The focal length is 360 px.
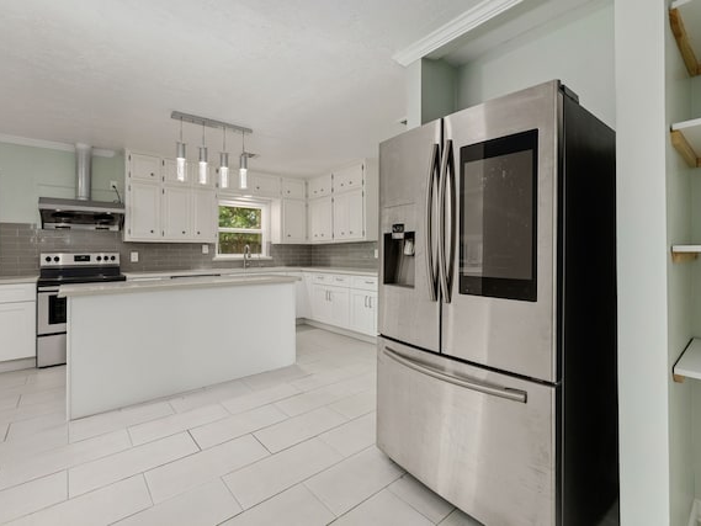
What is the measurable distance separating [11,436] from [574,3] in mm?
4219

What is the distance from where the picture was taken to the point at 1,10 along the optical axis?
1.96 meters

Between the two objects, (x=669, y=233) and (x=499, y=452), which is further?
(x=499, y=452)

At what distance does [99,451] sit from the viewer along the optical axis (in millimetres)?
2163

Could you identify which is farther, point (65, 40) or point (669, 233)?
point (65, 40)

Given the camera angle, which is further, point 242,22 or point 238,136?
point 238,136

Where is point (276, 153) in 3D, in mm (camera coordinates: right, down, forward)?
(-984, -1457, 4792)

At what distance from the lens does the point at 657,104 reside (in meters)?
1.19

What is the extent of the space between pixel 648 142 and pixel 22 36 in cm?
330

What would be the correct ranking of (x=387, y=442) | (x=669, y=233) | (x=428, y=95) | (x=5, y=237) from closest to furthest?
1. (x=669, y=233)
2. (x=387, y=442)
3. (x=428, y=95)
4. (x=5, y=237)

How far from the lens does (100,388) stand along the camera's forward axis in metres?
2.70

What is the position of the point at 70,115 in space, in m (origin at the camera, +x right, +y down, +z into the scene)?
(-2.68, -1.41, 3.44)

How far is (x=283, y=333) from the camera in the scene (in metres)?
3.72

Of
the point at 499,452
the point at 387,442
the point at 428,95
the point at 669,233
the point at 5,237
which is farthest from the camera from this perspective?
the point at 5,237

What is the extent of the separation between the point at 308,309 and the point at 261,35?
13.8ft

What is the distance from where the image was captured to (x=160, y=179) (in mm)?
4781

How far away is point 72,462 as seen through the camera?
204 centimetres

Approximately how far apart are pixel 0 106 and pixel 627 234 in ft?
15.5

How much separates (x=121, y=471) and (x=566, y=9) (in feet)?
11.4

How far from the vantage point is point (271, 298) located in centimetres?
361

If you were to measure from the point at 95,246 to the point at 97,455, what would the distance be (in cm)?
326

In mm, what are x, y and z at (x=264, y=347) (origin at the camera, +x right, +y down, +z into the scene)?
(-857, 846, 3576)

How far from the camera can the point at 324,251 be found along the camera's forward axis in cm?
661
